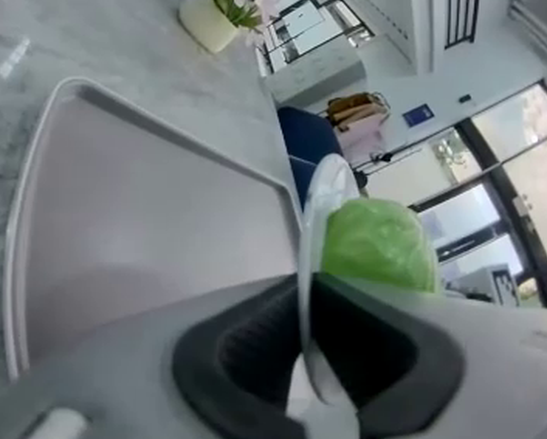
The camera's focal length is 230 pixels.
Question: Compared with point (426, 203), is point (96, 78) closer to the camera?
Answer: Yes

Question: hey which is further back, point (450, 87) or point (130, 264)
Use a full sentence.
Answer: Between point (450, 87) and point (130, 264), the object deeper in the scene is point (450, 87).

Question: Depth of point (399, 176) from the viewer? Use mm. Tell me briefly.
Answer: The depth at point (399, 176) is 3457 mm.

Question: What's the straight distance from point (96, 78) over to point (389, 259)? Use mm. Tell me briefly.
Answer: Between point (96, 78) and point (389, 259), the distance is 305 mm.

